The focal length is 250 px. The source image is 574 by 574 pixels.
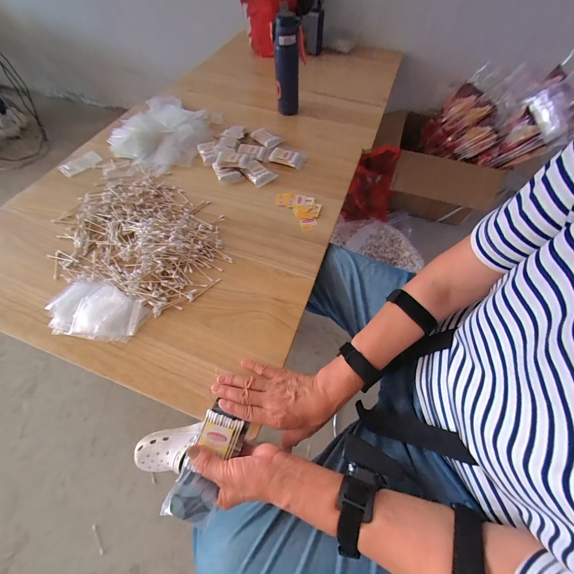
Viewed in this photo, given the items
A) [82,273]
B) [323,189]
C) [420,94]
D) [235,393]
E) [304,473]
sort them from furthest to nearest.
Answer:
[420,94], [323,189], [82,273], [235,393], [304,473]

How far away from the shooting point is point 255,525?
1.110 feet

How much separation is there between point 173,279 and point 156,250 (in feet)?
0.213

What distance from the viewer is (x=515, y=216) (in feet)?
0.756

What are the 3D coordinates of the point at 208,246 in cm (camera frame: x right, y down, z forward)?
(-16.5, -8.6, 53.4)

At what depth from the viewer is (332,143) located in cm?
73.4

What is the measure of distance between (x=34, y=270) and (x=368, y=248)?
101.0cm

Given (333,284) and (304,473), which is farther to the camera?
(333,284)

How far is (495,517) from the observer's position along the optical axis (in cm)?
25.0

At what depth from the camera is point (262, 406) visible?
366 millimetres

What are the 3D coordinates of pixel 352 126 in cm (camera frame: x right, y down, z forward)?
(20.0, -49.0, 77.5)

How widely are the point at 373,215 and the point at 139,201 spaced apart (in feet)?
3.453

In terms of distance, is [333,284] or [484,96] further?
[484,96]

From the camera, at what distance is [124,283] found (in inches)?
19.08

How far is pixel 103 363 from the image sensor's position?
1.363ft

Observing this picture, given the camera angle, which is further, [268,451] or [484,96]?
[484,96]

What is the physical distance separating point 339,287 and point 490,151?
0.953m

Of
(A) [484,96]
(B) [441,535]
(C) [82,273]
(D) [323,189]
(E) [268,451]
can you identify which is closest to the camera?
(B) [441,535]

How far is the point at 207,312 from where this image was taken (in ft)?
1.530

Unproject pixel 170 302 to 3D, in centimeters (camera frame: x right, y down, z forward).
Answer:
(-21.7, 2.8, 47.1)

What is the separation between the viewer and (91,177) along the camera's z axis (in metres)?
0.654

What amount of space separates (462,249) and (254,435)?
14.47 inches

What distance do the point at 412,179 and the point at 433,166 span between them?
9.1cm
